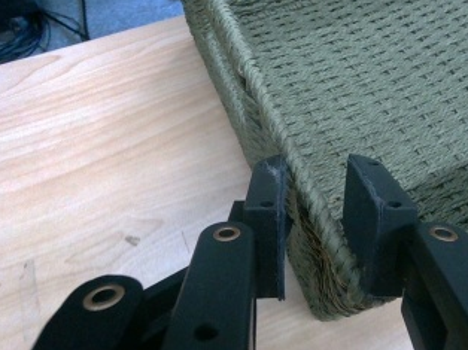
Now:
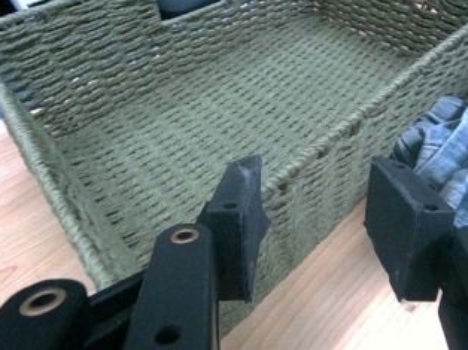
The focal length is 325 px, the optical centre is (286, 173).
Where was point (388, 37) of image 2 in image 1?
out of view
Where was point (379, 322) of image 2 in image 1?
out of view
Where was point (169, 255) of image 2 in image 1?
on the gripper
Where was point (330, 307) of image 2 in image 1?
out of view
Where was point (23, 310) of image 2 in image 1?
on the gripper
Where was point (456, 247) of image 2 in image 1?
on the gripper
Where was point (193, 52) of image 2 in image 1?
out of view
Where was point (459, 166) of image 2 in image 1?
out of view
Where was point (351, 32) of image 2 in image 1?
out of view
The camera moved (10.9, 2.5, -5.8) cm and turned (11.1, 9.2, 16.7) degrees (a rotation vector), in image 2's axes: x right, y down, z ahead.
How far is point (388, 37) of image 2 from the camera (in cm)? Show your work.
Same point in image 1: out of view, so can't triangulate
Depth by eye ≈ 40.3 cm
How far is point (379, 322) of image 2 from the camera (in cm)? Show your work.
Same point in image 1: out of view, so can't triangulate
Depth by eye ≈ 21.3 cm
